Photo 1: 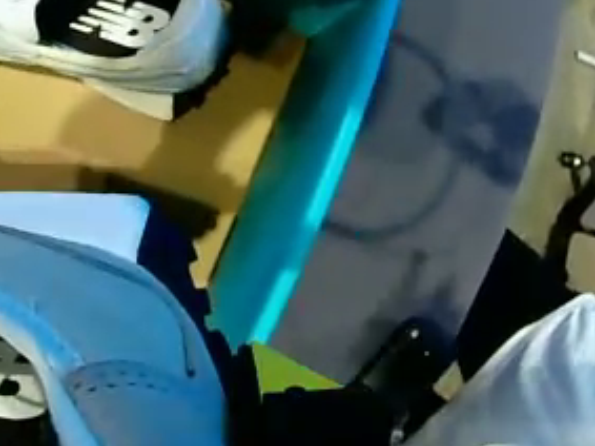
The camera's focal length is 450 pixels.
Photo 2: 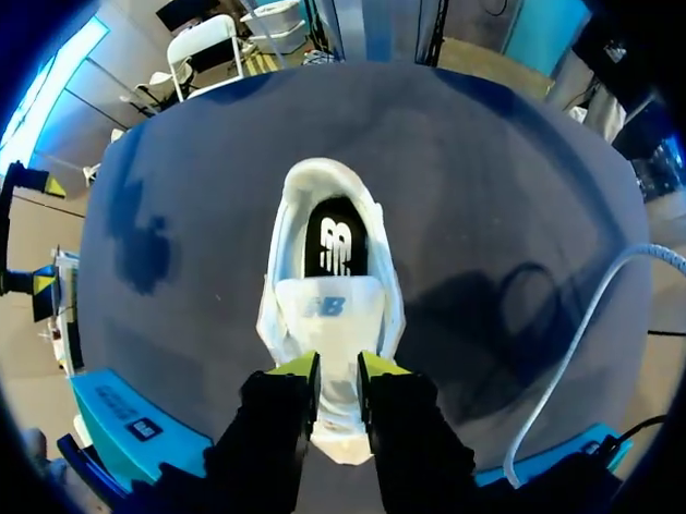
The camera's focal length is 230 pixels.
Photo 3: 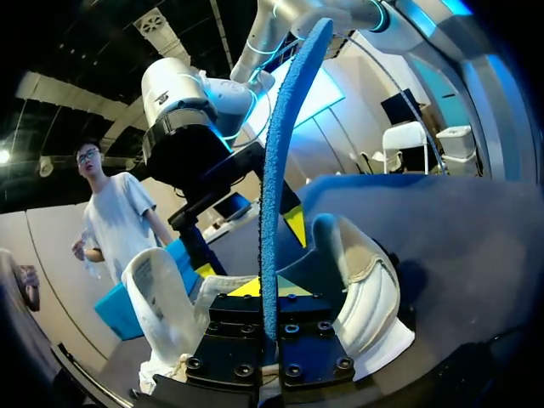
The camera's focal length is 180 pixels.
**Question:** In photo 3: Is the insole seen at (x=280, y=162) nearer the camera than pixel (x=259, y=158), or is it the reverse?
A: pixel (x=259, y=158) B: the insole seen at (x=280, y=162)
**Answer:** B: the insole seen at (x=280, y=162)

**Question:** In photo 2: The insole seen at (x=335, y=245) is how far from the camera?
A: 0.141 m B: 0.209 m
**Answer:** B: 0.209 m

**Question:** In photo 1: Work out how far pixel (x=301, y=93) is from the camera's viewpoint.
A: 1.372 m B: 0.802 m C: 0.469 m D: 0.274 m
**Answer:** D: 0.274 m

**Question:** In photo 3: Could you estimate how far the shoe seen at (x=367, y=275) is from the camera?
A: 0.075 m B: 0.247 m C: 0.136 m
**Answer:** A: 0.075 m

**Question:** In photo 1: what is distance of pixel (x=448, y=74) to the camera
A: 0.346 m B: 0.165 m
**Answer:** A: 0.346 m

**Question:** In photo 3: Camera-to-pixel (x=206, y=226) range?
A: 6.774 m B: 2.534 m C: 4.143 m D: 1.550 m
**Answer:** B: 2.534 m

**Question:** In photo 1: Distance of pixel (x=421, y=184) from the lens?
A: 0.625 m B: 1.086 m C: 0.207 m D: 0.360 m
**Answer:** D: 0.360 m

